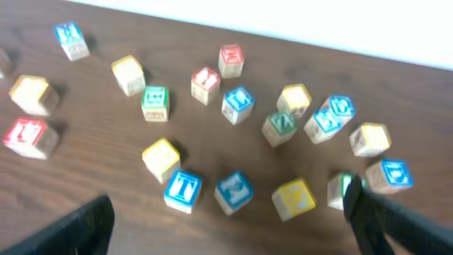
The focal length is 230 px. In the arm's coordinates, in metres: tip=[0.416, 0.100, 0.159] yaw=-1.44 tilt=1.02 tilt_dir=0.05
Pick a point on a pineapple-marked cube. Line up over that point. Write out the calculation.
Pineapple-marked cube: pixel (161, 155)
Going straight down, the gripper lands at: (205, 250)
Gap right in the image ≈ -0.053 m
Gap up in the image ≈ 0.087 m
Image right, in the arm's axes = (cos(yaw), sin(yaw)) = (cos(-1.44), sin(-1.44)) = (0.130, -0.991)
Image up, in the arm's axes = (-sin(yaw), cos(yaw)) = (0.991, 0.130)
Move = gap right · image right + gap up · image up = -0.053 · (0.130, -0.991) + 0.087 · (0.991, 0.130) = (0.079, 0.064) m
Goal = tip + move = (0.416, 0.100) + (0.079, 0.064) = (0.495, 0.164) m
Length of the move = √(0.079² + 0.064²) = 0.102 m
Already lined up (within 0.02 m)? 0.102 ≥ 0.02, so no
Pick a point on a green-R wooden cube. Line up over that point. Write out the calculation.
Green-R wooden cube: pixel (156, 96)
Going straight down, the gripper lands at: (205, 250)
Gap right in the image ≈ -0.070 m
Gap up in the image ≈ 0.166 m
Image right, in the arm's axes = (cos(yaw), sin(yaw)) = (cos(-1.44), sin(-1.44)) = (0.130, -0.991)
Image up, in the arm's axes = (-sin(yaw), cos(yaw)) = (0.991, 0.130)
Move = gap right · image right + gap up · image up = -0.070 · (0.130, -0.991) + 0.166 · (0.991, 0.130) = (0.155, 0.091) m
Goal = tip + move = (0.416, 0.100) + (0.155, 0.091) = (0.571, 0.191) m
Length of the move = √(0.155² + 0.091²) = 0.180 m
Already lined up (within 0.02 m)? 0.180 ≥ 0.02, so no
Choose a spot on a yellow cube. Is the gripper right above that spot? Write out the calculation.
Yellow cube: pixel (293, 198)
Going straight down, the gripper lands at: (205, 250)
Gap right in the image ≈ 0.088 m
Gap up in the image ≈ 0.046 m
Image right, in the arm's axes = (cos(yaw), sin(yaw)) = (cos(-1.44), sin(-1.44)) = (0.130, -0.991)
Image up, in the arm's axes = (-sin(yaw), cos(yaw)) = (0.991, 0.130)
Move = gap right · image right + gap up · image up = 0.088 · (0.130, -0.991) + 0.046 · (0.991, 0.130) = (0.057, -0.081) m
Goal = tip + move = (0.416, 0.100) + (0.057, -0.081) = (0.473, 0.019) m
Length of the move = √(0.057² + (-0.081)²) = 0.099 m
Lined up (within 0.02 m)? 0.099 ≥ 0.02, so no
